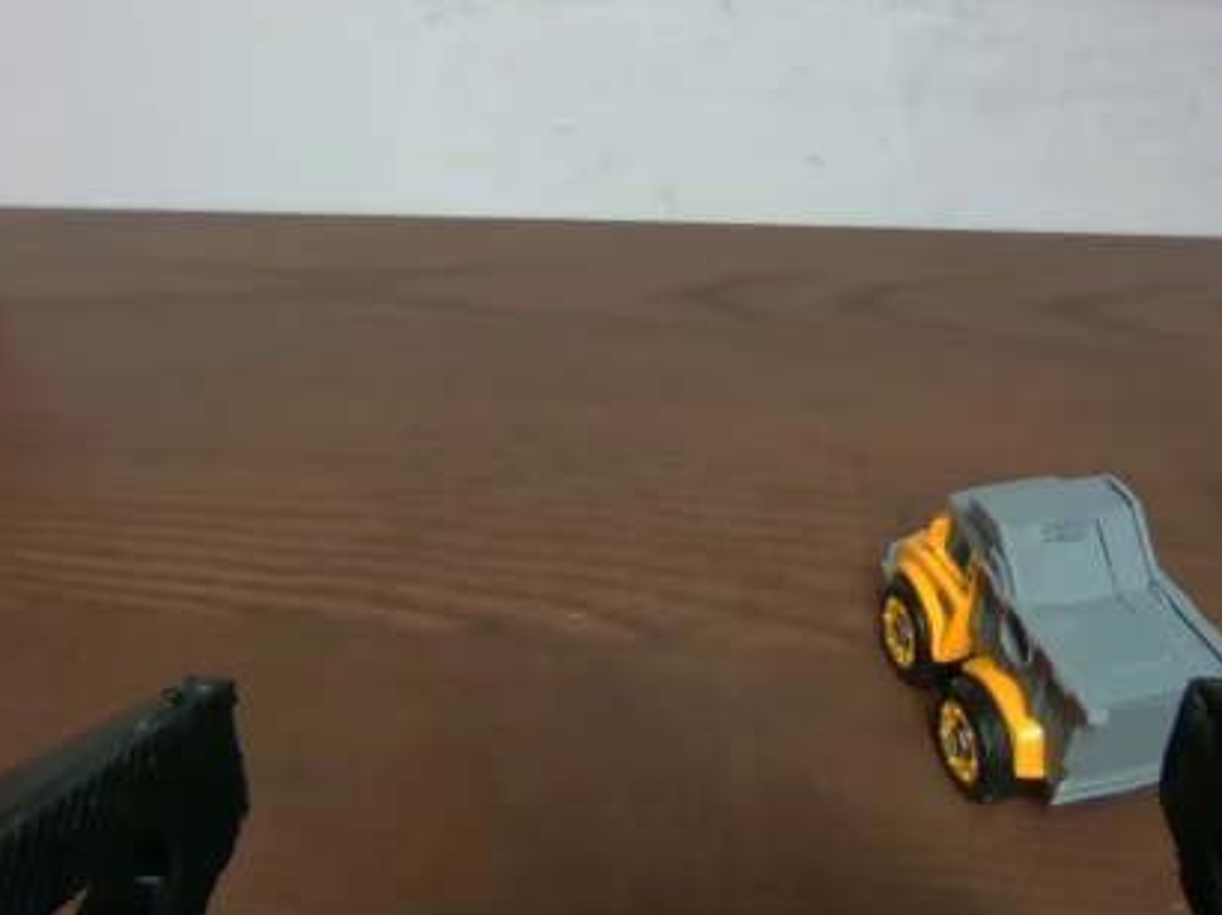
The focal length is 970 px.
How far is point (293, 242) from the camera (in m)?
0.61
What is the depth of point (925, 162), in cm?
58.5
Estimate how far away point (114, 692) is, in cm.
30.9
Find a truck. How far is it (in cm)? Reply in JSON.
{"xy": [1056, 642], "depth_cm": 24.2}
